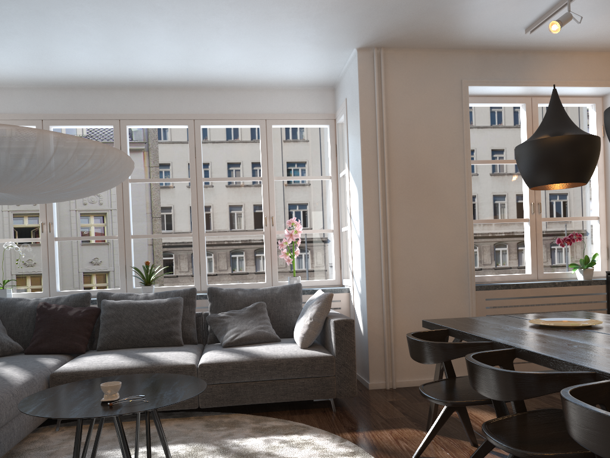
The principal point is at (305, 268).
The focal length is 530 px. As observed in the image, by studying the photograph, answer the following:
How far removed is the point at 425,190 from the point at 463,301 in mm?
985

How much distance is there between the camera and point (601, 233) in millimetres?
4858

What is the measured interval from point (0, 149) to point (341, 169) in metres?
14.5

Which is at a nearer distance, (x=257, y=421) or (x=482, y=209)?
(x=257, y=421)

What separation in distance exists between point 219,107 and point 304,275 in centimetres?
5296

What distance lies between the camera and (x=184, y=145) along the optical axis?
5942cm

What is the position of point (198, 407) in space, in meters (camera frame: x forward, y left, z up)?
(3.97, 0.80, -1.05)

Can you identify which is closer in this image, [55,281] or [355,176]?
[355,176]

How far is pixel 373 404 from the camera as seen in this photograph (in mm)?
3873

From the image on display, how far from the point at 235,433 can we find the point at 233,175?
57564 millimetres

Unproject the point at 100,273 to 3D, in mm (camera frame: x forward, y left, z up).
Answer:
(58455, 22640, -528)

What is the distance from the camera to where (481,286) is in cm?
445

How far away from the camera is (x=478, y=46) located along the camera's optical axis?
14.3 ft

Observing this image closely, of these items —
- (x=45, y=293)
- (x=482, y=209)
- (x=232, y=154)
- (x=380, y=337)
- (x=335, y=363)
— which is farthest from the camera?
(x=232, y=154)

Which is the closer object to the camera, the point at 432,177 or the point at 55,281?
the point at 432,177

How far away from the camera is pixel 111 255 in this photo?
58.5 m

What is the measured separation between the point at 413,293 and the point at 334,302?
84 cm

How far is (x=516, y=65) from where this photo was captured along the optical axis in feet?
14.7

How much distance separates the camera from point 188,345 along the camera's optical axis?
425 centimetres

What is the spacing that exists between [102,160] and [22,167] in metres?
0.35

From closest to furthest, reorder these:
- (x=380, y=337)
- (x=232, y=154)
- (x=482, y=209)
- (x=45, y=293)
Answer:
(x=380, y=337)
(x=45, y=293)
(x=482, y=209)
(x=232, y=154)

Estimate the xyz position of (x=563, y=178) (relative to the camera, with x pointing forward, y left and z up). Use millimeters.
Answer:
(2650, -1299, 455)

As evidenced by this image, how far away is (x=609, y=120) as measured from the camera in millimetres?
2127
